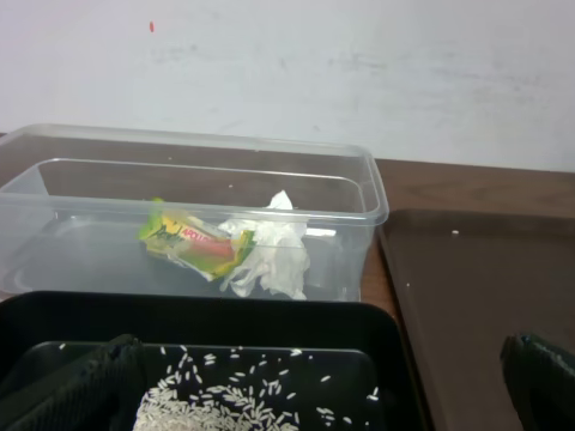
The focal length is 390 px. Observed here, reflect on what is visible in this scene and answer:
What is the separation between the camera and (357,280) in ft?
1.01

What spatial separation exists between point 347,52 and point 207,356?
0.43 metres

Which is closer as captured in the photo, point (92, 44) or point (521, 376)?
point (521, 376)

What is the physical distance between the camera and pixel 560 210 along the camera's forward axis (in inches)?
19.32

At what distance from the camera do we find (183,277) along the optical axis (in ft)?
1.01

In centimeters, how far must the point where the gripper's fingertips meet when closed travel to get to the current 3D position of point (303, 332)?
20.0

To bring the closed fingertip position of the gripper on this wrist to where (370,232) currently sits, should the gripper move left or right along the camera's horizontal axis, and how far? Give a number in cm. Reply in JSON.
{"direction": "right", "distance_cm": 5.1}

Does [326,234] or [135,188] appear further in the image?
[135,188]

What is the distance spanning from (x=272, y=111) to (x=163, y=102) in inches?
6.19

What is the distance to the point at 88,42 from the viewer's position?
0.54m

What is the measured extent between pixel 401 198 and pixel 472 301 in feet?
0.63

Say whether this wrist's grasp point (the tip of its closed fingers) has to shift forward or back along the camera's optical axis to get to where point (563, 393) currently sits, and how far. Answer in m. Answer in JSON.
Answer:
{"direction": "back", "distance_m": 0.027}

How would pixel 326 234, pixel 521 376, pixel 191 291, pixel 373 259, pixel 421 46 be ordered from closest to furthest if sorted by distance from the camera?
pixel 521 376 < pixel 326 234 < pixel 191 291 < pixel 373 259 < pixel 421 46

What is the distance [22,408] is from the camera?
2.54 inches

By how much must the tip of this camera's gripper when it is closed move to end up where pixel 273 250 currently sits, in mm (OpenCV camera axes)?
(-17, -8, 194)

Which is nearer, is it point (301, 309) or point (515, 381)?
point (515, 381)

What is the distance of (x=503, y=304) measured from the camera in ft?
1.11

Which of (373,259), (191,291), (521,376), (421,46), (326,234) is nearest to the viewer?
(521,376)

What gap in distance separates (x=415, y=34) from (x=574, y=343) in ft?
1.36

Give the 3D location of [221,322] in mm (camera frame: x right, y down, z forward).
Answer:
(-47, 77, 285)

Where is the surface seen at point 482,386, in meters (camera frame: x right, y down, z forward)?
(0.140, 0.123, 0.266)

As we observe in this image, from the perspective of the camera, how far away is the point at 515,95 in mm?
542

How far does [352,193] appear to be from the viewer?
368mm

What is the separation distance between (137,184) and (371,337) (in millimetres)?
271

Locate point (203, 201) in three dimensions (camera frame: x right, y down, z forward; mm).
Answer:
(-85, -14, 406)

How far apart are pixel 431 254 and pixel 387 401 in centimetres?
18.5

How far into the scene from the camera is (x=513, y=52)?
513 mm
